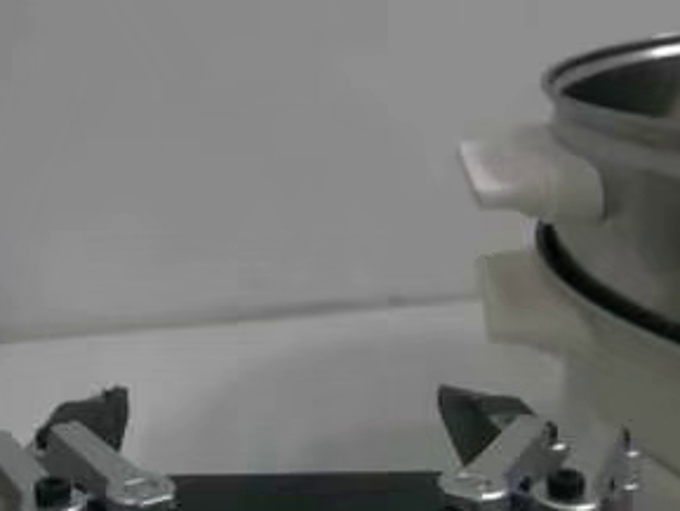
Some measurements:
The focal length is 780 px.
**Question:** Please report the distance between the lens and pixel (314, 34). (Unit: centimetres)
**Answer:** Around 58 cm

**Question:** What is the Euclidean distance between pixel (217, 253) and pixel (669, 149) (centimetres)?
**Answer:** Around 44 cm

**Question:** Determine whether pixel (344, 175) is positioned at a distance of less than 100 cm from the camera. (yes/no)
**Answer:** Yes

